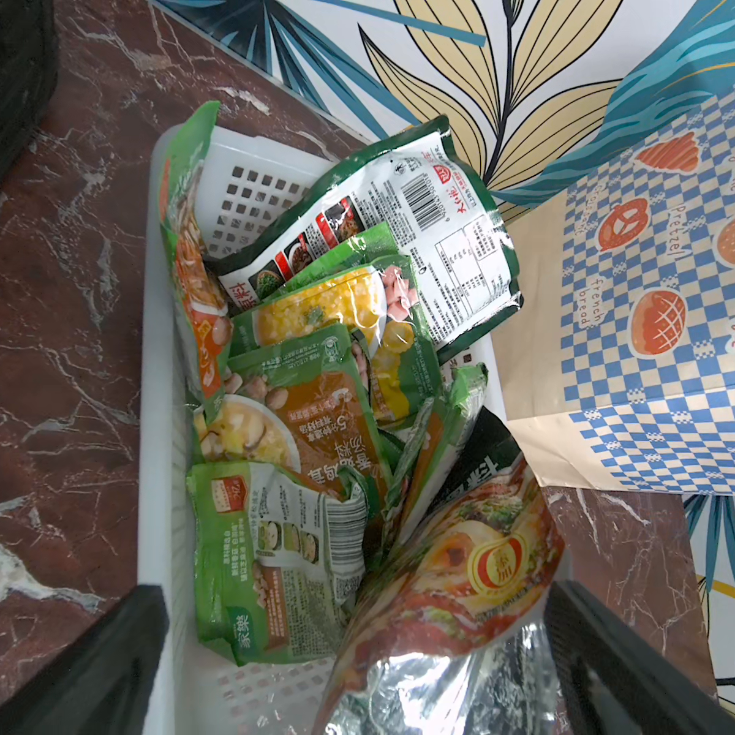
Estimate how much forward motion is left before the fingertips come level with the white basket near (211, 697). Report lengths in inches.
2.8 inches
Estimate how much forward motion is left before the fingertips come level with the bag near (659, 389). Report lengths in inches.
7.0 inches
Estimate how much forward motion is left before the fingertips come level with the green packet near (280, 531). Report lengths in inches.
5.0 inches
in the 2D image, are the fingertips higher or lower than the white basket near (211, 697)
higher
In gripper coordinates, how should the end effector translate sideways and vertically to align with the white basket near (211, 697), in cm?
left by 8.5 centimeters, then down by 18.4 centimeters
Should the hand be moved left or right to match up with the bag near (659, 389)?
right
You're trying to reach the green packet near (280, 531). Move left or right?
left
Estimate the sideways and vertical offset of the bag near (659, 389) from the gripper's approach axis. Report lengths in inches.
right by 8.1 inches, then down by 2.0 inches
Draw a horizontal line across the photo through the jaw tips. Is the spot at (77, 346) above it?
yes
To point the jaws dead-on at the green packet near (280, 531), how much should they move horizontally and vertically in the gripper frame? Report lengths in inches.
left by 1.9 inches, then down by 4.7 inches
